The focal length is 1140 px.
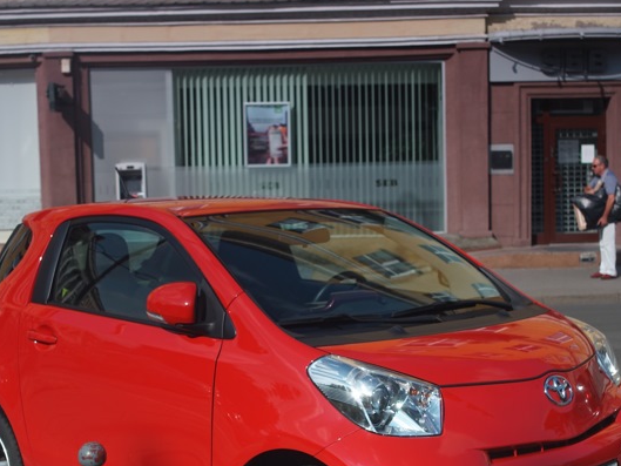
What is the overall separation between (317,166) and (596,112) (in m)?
4.91

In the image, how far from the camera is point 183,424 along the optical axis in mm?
4463

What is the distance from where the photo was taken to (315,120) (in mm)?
19916

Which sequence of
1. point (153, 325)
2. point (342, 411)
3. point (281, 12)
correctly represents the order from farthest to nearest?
point (281, 12) > point (153, 325) > point (342, 411)

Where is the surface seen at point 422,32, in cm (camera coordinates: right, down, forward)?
(187, -335, 1926)

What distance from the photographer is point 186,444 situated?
14.6 ft

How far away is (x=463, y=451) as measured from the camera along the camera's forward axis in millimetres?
3876

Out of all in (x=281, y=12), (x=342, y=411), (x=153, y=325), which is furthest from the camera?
(x=281, y=12)

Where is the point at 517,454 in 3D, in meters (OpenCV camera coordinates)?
(0.73, 0.78, 3.99)

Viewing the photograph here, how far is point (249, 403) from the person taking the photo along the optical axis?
4.21 metres

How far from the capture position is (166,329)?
15.4ft

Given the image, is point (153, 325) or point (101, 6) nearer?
point (153, 325)

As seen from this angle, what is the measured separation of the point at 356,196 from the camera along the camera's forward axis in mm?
19817

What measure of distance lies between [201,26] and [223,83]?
1112 mm

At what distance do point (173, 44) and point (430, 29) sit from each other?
14.2ft

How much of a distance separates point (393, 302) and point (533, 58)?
599 inches

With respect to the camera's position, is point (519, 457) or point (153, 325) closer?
point (519, 457)

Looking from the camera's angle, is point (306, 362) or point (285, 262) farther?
point (285, 262)

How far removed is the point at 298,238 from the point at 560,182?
1553 cm

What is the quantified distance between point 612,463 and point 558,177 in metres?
16.1

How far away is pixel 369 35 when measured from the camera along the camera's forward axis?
63.3 feet

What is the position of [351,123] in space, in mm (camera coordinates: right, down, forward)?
(714, -1892, 19926)

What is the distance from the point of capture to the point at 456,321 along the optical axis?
4762 mm
